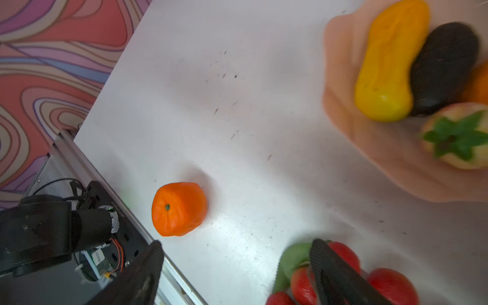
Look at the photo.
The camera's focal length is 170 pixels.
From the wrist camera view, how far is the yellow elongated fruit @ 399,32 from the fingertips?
approx. 24.4 cm
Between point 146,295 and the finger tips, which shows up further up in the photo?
the finger tips
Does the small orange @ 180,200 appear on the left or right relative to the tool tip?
left
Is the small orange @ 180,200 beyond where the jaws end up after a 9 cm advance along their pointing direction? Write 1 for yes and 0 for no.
1
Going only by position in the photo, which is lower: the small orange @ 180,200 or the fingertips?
the fingertips
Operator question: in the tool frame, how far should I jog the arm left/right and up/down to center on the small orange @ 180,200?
6.8 cm to the left, 6.5 cm down
